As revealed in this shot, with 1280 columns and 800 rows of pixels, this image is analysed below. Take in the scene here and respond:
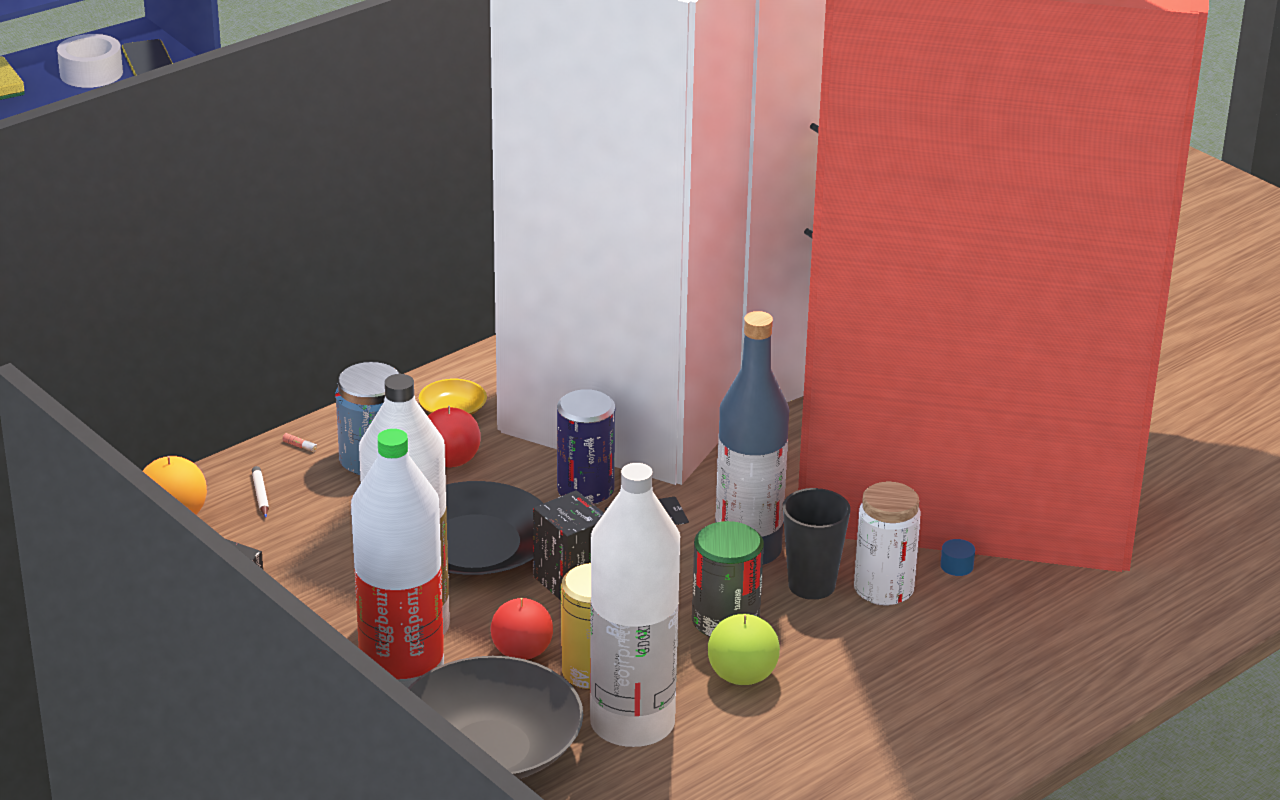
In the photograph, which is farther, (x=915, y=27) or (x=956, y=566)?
(x=956, y=566)

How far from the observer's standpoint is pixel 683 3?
2856 mm

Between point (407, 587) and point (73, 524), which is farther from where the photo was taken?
point (73, 524)

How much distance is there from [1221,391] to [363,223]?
111.5cm

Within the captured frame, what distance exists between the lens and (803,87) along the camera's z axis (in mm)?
3100

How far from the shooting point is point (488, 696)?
2838 mm

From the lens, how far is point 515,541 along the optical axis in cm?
308.3

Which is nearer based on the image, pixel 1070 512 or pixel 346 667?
pixel 346 667

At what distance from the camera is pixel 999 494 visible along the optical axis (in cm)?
303.4

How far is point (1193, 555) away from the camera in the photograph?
3087 mm

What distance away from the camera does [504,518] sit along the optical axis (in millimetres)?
3119

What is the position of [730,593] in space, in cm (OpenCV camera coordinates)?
(9.6, 20.5, 290.6)

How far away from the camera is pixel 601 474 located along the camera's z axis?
312.8 cm

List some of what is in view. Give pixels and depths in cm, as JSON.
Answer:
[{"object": "bottle", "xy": [634, 615], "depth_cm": 270.4}]

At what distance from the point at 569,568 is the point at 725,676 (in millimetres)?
223

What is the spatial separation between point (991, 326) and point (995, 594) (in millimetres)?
310

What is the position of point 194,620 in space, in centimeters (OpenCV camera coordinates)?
(-45.5, 22.5, 279.8)

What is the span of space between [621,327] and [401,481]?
481 mm
